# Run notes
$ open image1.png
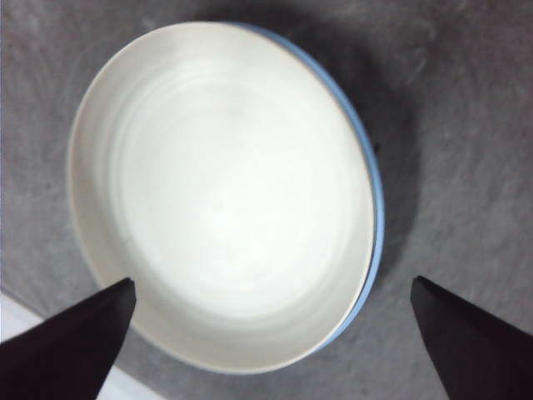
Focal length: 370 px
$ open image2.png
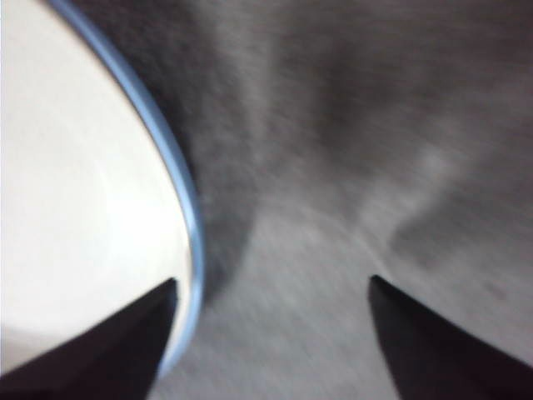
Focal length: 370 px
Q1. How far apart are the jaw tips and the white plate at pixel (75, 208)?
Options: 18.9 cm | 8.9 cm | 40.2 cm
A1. 8.9 cm

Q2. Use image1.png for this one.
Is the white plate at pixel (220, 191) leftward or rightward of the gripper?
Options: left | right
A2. left

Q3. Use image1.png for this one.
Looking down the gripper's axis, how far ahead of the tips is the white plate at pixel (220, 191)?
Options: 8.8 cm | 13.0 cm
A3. 13.0 cm

